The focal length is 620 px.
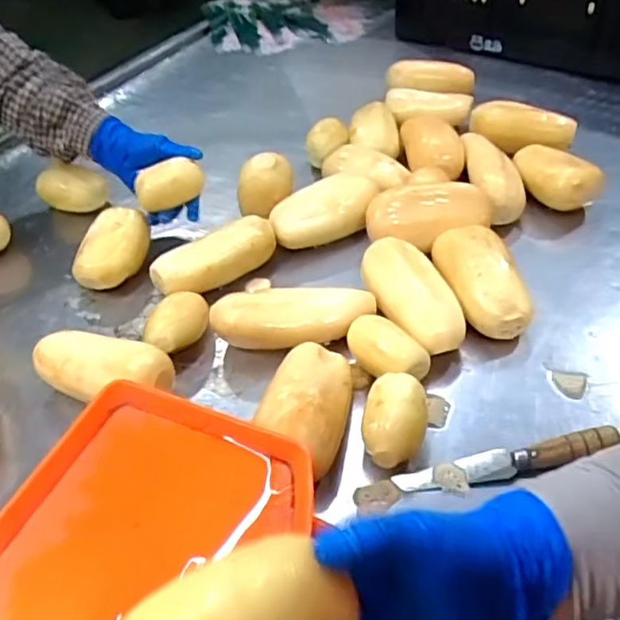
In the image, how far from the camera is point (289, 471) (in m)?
0.46

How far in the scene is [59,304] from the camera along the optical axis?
2.545 feet

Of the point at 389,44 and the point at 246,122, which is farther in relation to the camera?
the point at 389,44

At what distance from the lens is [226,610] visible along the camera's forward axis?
0.791 feet

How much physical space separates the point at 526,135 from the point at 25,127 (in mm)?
703

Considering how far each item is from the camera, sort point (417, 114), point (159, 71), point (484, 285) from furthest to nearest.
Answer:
point (159, 71), point (417, 114), point (484, 285)

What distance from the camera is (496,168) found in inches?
33.02

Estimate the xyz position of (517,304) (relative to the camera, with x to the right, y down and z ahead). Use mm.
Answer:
(220, -5, 659)

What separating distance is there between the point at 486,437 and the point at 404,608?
317 millimetres

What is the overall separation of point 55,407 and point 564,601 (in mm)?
538

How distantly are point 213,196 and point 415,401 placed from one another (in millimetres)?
509

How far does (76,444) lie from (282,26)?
3.763ft

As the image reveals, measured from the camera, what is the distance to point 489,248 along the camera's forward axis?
2.276 ft

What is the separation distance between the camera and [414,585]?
0.30m

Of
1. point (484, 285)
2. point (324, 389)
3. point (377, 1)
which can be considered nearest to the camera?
point (324, 389)

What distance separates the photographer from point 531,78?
3.667 feet

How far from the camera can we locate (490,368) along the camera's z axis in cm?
65.7

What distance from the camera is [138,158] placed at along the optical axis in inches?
31.66

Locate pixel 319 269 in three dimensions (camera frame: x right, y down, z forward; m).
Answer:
(0.013, -0.052, 0.798)

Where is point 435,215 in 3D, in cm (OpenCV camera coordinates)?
(15.3, -11.4, 75.2)

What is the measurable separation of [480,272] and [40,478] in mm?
467

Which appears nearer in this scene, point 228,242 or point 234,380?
point 234,380

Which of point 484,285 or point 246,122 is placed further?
point 246,122
